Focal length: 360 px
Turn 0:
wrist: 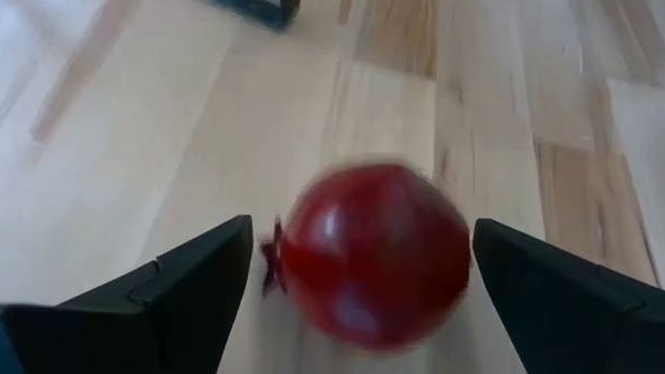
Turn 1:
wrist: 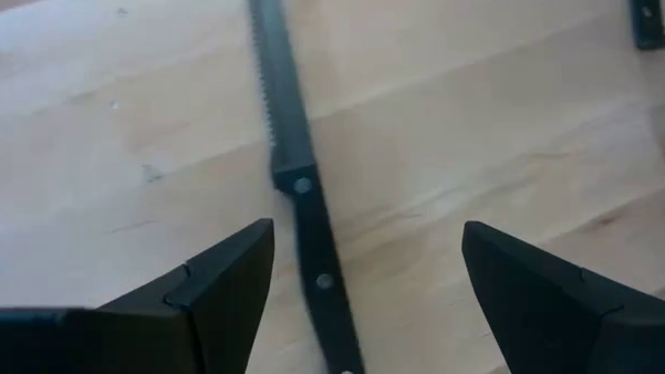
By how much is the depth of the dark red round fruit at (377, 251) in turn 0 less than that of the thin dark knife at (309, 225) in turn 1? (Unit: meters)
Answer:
0.075 m
